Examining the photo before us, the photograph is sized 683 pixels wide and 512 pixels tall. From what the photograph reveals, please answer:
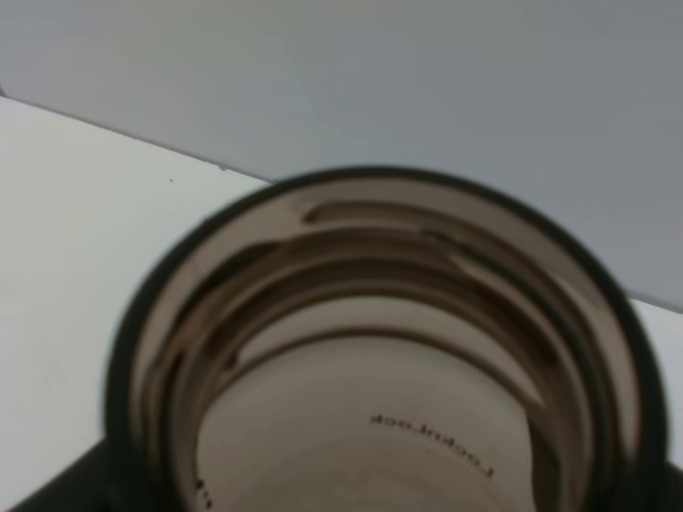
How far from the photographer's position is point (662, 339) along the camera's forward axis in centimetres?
33.7

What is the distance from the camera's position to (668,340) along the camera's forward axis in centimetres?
33.6

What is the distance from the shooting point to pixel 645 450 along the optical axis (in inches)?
3.59

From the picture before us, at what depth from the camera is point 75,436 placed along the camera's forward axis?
0.280 m

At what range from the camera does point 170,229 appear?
0.348 meters

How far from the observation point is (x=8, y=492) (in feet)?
0.861

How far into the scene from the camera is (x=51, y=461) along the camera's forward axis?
0.273m

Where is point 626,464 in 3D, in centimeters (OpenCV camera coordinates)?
(3.9, 2.9, 9.1)

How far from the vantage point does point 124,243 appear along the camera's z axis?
0.340 metres

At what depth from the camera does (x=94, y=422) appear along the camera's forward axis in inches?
11.21
